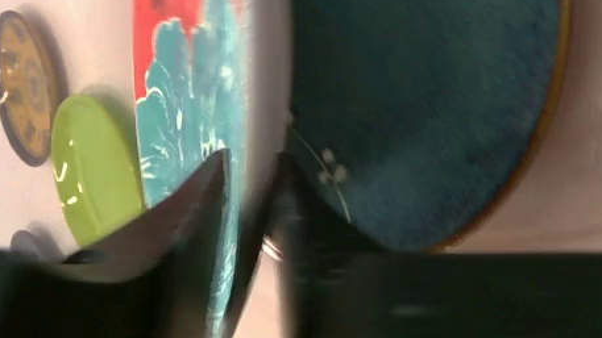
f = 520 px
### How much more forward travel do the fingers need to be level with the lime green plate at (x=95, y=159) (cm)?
14.7

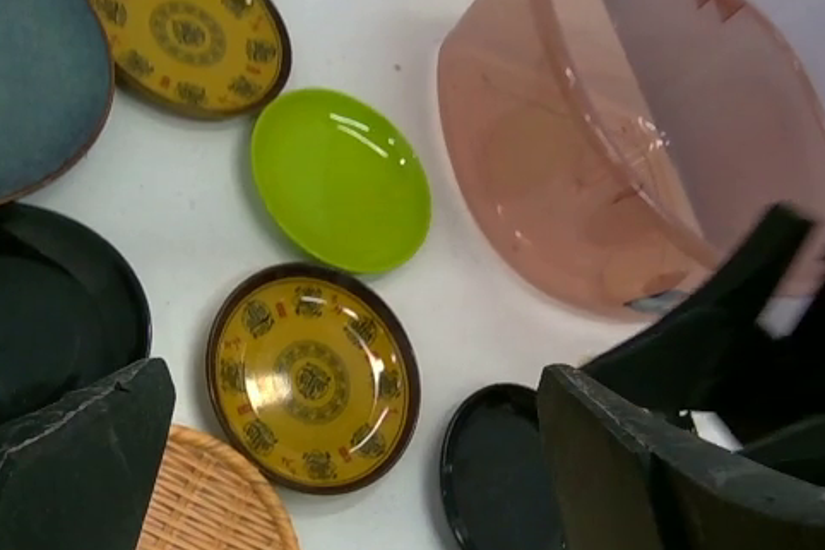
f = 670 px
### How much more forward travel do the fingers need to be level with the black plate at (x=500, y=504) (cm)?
11.0

